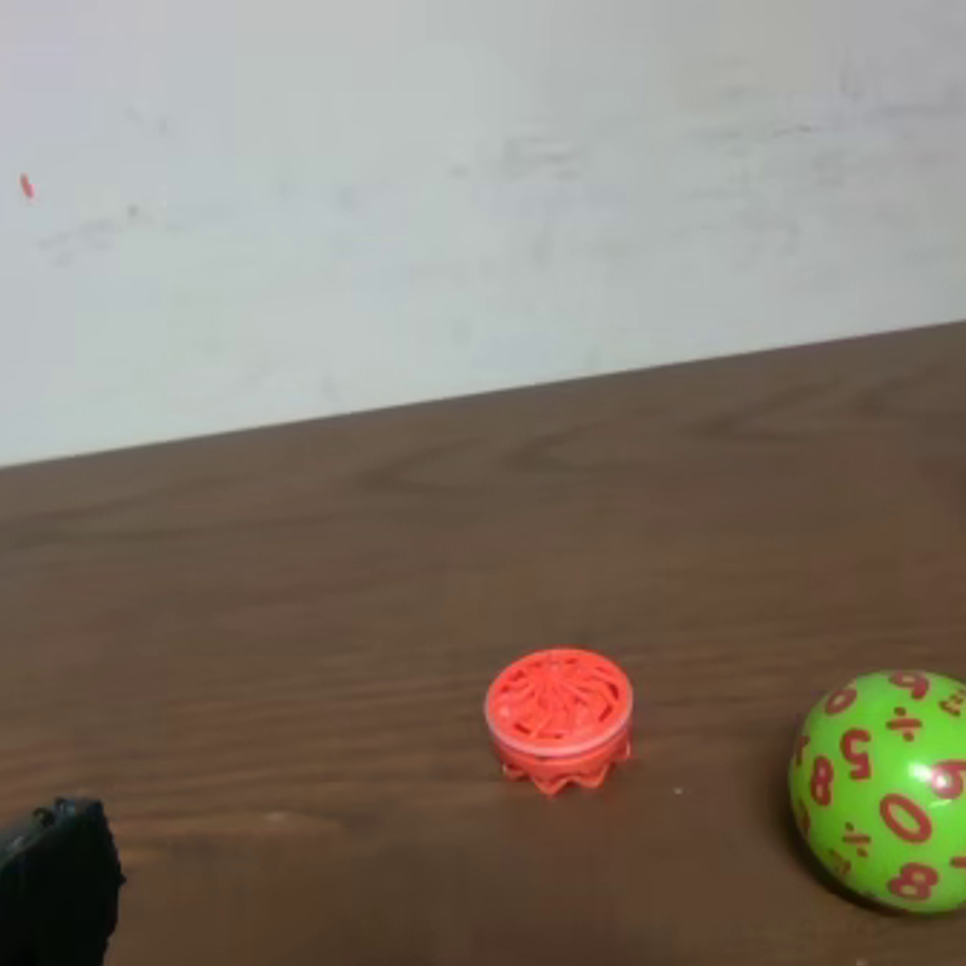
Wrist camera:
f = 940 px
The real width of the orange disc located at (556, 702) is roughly 0.048 m.
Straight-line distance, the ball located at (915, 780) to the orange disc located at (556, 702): 0.125 m.
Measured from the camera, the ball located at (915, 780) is 0.235 m away.
